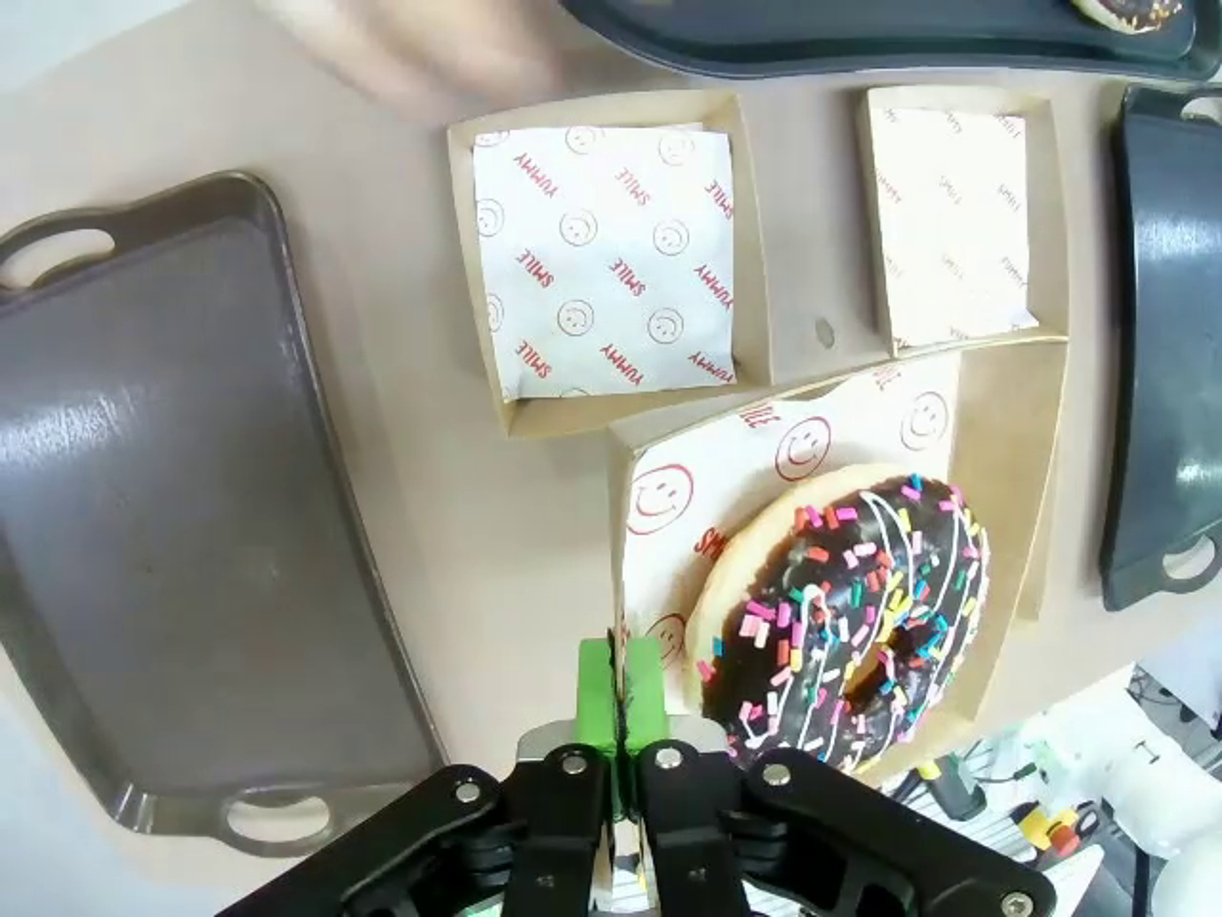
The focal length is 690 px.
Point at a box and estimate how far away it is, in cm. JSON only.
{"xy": [531, 419], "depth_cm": 32.9}
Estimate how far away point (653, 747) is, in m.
0.108
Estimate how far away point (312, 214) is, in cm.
29.5
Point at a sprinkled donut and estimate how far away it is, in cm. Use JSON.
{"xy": [833, 621], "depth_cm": 15.6}
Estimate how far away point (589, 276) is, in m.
0.324
